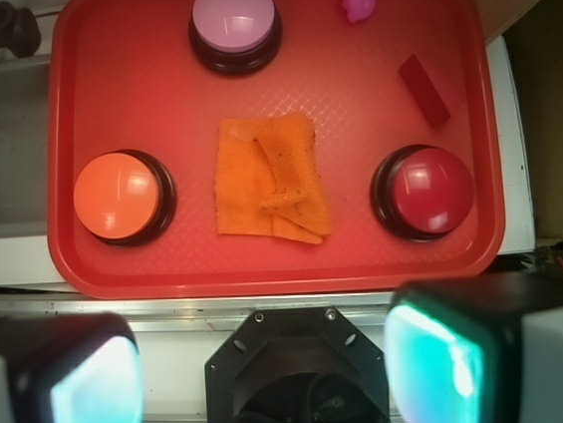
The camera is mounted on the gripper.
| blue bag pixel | Not in the image. |
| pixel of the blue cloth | Not visible. |
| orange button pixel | (118, 197) |
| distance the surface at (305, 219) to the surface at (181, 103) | 156 mm. |
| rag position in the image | (269, 177) |
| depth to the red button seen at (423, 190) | 275 mm. |
